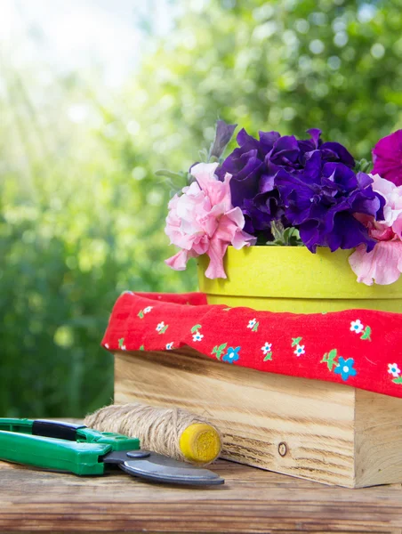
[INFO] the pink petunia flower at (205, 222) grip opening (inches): 2.3
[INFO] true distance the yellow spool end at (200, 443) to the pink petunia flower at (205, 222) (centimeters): 17.6
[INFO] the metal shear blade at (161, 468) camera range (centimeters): 69.9
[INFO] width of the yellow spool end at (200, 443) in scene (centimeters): 2.8
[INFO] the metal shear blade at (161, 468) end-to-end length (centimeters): 7.9
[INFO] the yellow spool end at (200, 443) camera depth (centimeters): 73.2
